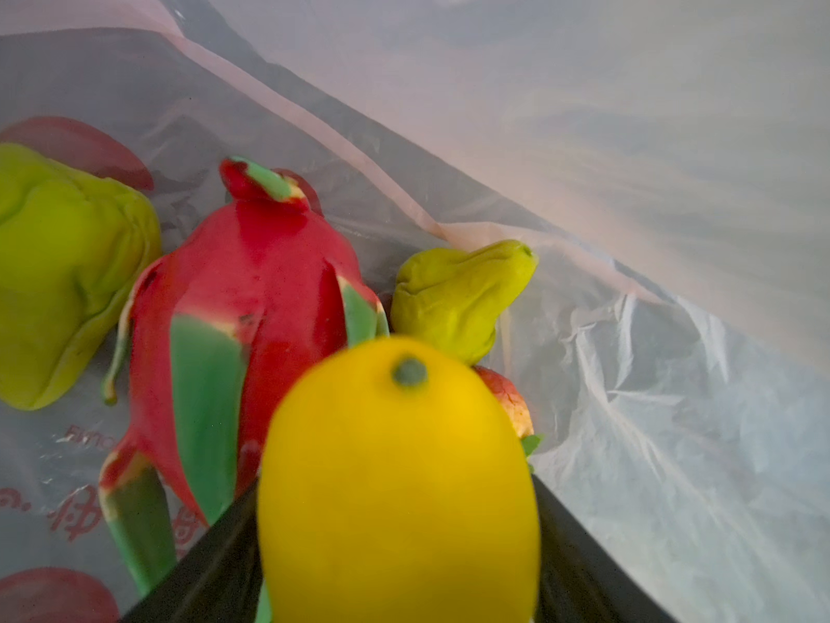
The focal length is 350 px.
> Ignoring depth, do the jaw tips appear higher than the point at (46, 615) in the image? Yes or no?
Yes.
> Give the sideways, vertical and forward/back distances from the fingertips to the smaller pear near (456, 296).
Head 34 millimeters right, 11 millimeters up and 100 millimeters forward.
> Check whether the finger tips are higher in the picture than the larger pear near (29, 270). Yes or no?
No.
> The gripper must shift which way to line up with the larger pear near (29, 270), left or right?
My answer: left.
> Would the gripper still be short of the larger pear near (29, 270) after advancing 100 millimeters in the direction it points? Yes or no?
No.
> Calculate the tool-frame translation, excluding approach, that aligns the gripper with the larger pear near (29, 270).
In the gripper's frame, pointing the fingers straight at the larger pear near (29, 270) calls for a shift of 117 millimeters left and 46 millimeters up.
